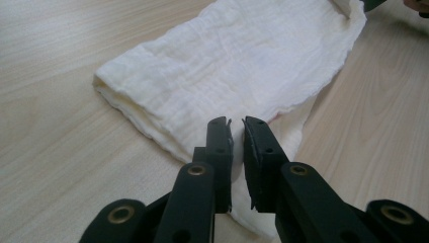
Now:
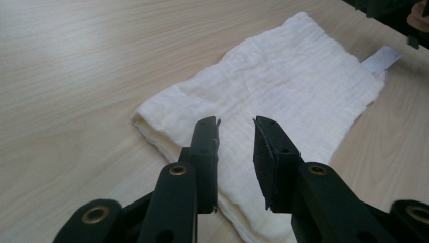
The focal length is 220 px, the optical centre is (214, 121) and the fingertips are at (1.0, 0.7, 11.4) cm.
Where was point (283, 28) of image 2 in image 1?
out of view
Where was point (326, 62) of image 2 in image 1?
[313, 20]
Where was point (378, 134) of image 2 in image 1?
[369, 91]
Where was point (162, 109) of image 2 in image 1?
[124, 69]
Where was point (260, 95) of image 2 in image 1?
[237, 54]
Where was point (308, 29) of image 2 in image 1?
out of view
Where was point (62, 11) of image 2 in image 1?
out of view
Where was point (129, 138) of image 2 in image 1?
[90, 103]
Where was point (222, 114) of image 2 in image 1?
[193, 74]
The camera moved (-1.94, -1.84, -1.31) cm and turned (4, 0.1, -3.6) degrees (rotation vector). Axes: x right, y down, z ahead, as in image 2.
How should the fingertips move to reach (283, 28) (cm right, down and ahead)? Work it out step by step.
In image 1: out of view, so can't triangulate
Depth by eye ~ 27.8 cm
Right of the camera = (x - centre x) * depth / focal length = (283 - 214) * 27.8 / 220 = 8.7 cm
Down from the camera = (y - centre y) * depth / focal length = (28 - 121) * 27.8 / 220 = -11.8 cm
Offset = (right, down, depth) - fingertips = (8.7, -11.8, 27.8) - (1.0, 0.7, 11.4) = (7.7, -12.5, 16.4) cm
Is that point where the fingertips would close? no
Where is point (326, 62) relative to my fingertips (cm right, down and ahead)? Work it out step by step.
In image 1: (313, 20)
Lens distortion: small
Corrected for the turn = (313, 20) rotated by (-4, -0.1, 3.6) degrees = (315, 44)
Parallax in y = 44 - 62 = -18 px
Pixels from centre = 44 - 121 = -77 px
Depth = (focal length * move down - pixels from centre * move ahead) / parallax = (220 * (-1.84) - (-77) * (-1.31)) / (-18) = (-404.8 - 100.87) / (-18) = -505.67 / (-18) = 28.1 cm
Right of the camera = (x - centre x) * depth / focal length = (326 - 214) * 28.1 / 220 = 14.3 cm
Down from the camera = (y - centre y) * depth / focal length = (62 - 121) * 28.1 / 220 = -7.5 cm
Offset = (right, down, depth) - fingertips = (14.3, -7.5, 28.1) - (1.0, 0.7, 11.4) = (13.3, -8.2, 16.7) cm
Is that point where the fingertips would close? no
